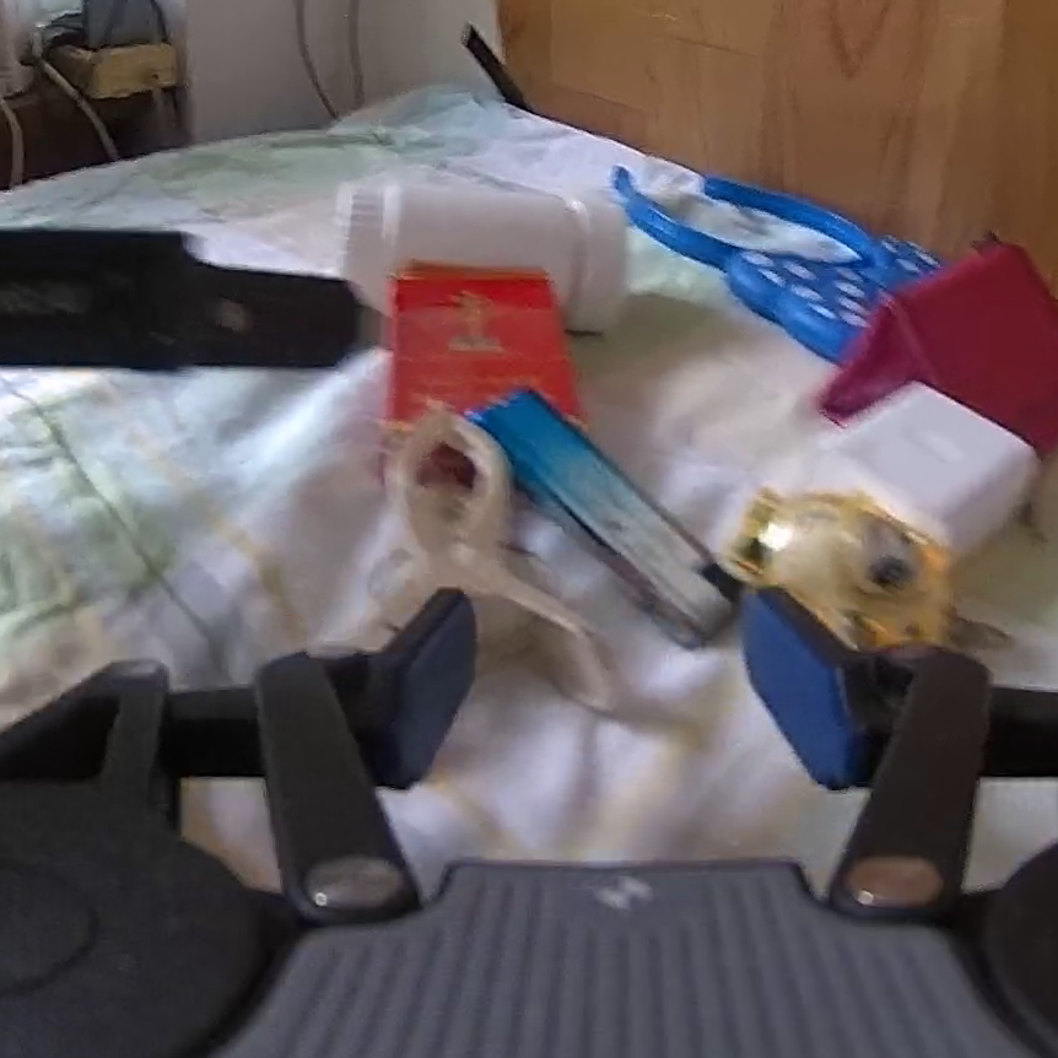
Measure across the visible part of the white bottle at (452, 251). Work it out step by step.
Actual size ≈ 10.1 cm
Opposite edges: (343, 245), (626, 263)
Apparent size = √((626 − 343)² + (263 − 245)²) = 284 px
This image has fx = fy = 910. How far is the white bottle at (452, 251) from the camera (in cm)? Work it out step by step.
Depth = focal length × actual size ÷ apparent size = 910 × 10.1 ÷ 284 = 32.4 cm
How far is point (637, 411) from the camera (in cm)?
30.4
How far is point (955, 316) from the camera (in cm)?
28.7
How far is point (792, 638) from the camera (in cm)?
11.0
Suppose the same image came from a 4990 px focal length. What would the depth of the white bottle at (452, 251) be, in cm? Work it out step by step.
Depth = focal length × actual size ÷ apparent size = 4990 × 10.1 ÷ 284 = 177.5 cm
